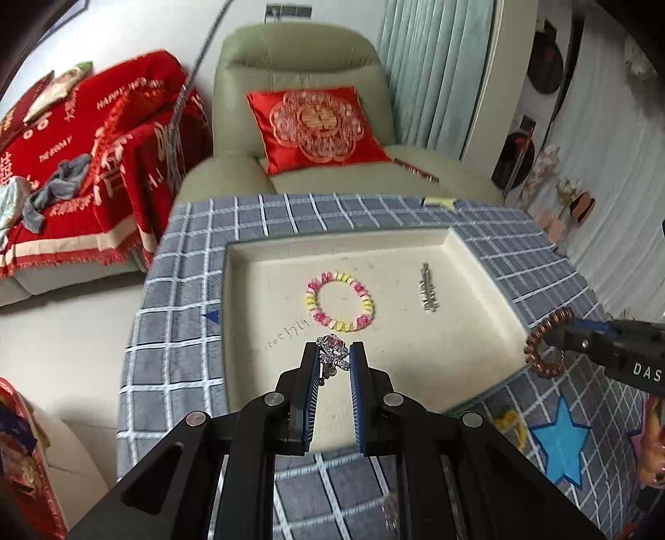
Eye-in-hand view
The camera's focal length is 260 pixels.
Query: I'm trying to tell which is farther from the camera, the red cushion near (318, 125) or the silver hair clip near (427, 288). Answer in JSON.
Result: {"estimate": "red cushion"}
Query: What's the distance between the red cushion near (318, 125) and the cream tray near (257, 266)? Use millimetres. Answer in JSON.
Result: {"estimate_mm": 644}
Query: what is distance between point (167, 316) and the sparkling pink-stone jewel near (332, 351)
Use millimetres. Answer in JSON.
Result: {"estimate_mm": 190}
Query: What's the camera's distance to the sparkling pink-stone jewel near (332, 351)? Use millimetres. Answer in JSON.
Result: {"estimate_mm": 131}
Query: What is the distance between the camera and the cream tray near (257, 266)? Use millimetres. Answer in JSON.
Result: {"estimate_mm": 275}
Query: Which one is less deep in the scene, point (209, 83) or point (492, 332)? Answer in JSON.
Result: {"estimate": "point (492, 332)"}
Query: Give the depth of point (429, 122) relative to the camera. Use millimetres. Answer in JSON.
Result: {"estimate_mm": 910}
